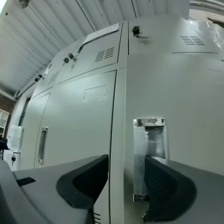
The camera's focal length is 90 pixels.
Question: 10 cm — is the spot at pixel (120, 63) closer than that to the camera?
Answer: Nope.

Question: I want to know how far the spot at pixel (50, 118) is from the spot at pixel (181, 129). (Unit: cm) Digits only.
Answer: 35.3

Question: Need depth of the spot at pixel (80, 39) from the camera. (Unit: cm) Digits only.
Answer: 51.3

